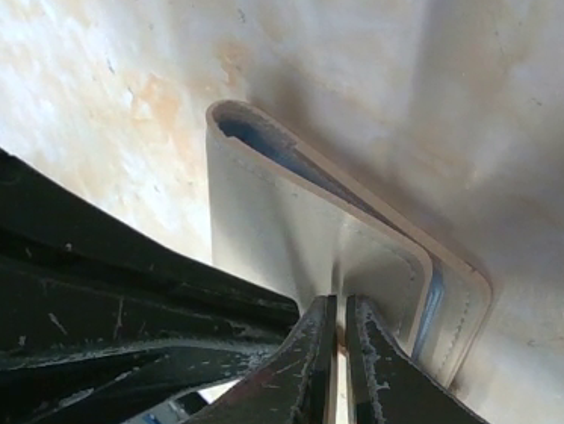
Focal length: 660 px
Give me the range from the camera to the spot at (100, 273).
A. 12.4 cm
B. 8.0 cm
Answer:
A
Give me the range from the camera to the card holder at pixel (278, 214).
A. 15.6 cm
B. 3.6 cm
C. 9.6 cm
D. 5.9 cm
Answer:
A
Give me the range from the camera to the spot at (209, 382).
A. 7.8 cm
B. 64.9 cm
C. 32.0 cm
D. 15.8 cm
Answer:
D
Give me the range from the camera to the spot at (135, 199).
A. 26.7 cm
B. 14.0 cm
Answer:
A
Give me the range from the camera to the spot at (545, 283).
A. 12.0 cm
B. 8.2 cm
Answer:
A
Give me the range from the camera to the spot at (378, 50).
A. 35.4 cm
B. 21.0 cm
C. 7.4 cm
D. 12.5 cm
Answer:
D
